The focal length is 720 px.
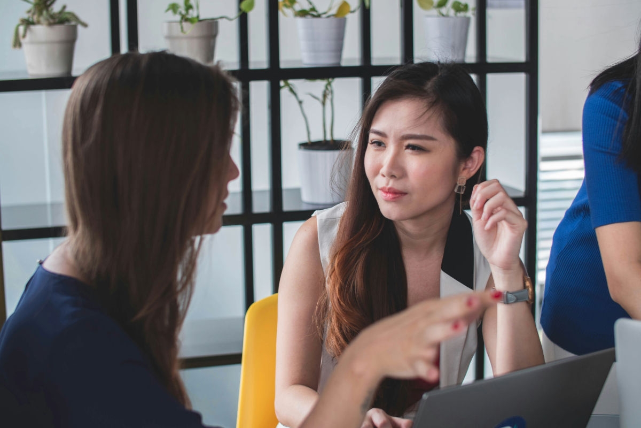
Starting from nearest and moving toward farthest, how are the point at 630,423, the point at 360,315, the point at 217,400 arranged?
the point at 630,423, the point at 360,315, the point at 217,400

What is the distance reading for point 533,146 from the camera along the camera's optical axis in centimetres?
255

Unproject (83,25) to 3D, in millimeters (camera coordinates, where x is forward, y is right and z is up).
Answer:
(2258, -743, 589)

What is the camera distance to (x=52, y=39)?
7.20 ft

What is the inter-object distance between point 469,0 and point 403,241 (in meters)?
1.62

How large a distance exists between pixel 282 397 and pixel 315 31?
1317 millimetres

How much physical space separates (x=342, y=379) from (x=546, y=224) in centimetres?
254

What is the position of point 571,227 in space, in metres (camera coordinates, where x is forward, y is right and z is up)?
(1.67, 0.58, -0.03)

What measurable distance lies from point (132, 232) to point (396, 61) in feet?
5.63

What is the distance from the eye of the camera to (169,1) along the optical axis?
262 cm

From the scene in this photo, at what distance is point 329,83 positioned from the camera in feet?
8.45

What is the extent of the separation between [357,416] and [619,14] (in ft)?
9.17

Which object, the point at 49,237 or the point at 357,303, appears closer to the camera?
the point at 357,303

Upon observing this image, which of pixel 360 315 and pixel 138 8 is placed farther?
pixel 138 8

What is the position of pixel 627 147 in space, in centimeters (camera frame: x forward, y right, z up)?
(144, 61, 13)

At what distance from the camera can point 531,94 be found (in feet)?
8.40

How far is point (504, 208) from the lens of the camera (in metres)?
1.50

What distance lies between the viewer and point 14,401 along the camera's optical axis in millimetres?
913

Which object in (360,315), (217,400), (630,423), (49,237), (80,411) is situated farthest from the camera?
(217,400)

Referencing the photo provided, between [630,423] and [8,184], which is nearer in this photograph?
[630,423]

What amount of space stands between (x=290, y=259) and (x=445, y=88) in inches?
20.6

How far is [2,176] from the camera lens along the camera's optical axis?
2.58m

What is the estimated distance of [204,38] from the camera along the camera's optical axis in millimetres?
2311
